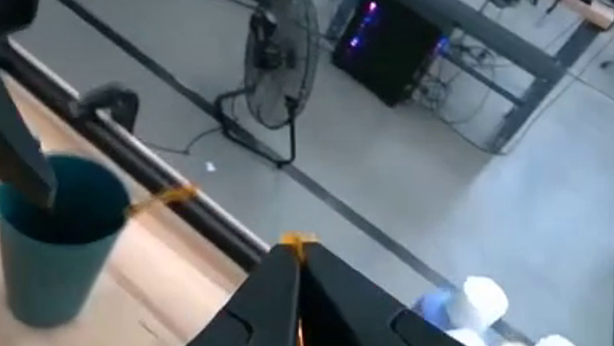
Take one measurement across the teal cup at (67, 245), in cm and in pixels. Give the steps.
Physical size ~ 11.3 cm
Edge pixels: (55, 156), (77, 313)
Size in the image = sqrt((77 - 55)**2 + (313 - 156)**2) = 159 px
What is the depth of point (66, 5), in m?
2.394
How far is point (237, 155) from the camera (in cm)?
203.3
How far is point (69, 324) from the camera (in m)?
0.374
